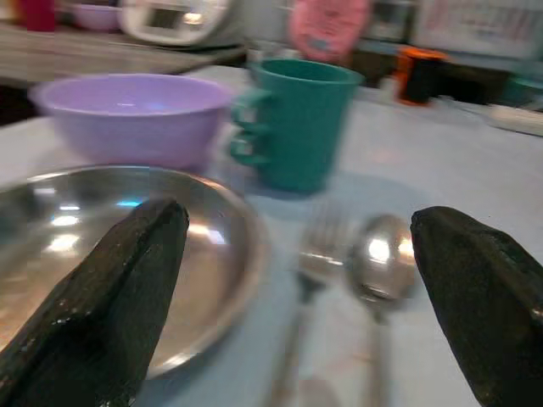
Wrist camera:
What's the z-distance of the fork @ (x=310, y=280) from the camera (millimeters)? roughly 196 millimeters
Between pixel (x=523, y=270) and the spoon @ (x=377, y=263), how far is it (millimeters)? roughly 134 millimeters
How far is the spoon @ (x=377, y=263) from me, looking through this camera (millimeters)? roughly 196 millimeters
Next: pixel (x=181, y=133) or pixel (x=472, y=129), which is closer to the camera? pixel (x=181, y=133)
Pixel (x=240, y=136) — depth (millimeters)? roughly 238 millimeters
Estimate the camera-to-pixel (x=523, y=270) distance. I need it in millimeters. roughly 64 millimeters
